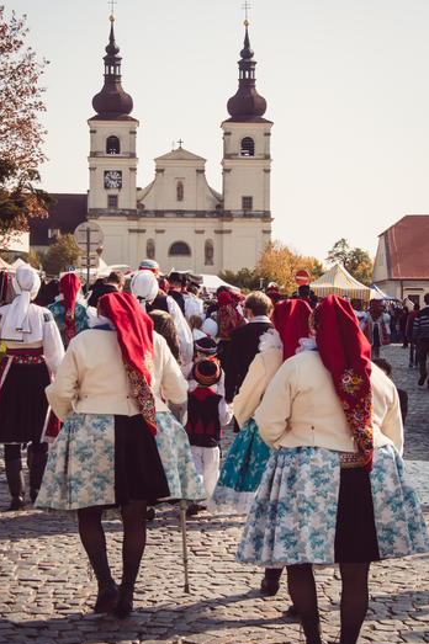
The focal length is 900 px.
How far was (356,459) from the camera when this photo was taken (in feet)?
13.0

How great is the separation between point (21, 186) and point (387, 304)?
1095 inches

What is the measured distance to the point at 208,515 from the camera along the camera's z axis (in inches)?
298

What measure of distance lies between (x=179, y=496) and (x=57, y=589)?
105cm

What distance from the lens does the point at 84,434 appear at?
479 cm

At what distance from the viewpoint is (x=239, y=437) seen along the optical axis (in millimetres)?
5727

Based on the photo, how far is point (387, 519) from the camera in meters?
3.95

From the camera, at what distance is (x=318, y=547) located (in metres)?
3.84

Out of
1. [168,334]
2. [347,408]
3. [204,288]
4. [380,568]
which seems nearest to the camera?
[347,408]

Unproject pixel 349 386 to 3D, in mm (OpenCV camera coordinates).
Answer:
(589, 280, 3912)

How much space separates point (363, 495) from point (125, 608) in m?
1.64

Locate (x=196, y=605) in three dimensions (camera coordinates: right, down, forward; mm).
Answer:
(-102, 1616, 5073)

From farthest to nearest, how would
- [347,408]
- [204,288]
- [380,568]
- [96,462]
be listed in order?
[204,288]
[380,568]
[96,462]
[347,408]

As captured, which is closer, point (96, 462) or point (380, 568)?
point (96, 462)

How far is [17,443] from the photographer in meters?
7.43

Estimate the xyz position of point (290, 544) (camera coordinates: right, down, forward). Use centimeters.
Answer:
(33, 97, 388)

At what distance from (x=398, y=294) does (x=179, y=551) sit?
230 ft

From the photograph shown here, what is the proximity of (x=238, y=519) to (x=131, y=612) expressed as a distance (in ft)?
8.48

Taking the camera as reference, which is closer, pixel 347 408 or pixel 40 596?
pixel 347 408

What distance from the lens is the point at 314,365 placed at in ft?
13.1

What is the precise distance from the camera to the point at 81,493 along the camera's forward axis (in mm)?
4745

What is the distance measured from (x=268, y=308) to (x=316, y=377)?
371 cm

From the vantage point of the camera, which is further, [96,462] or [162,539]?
[162,539]
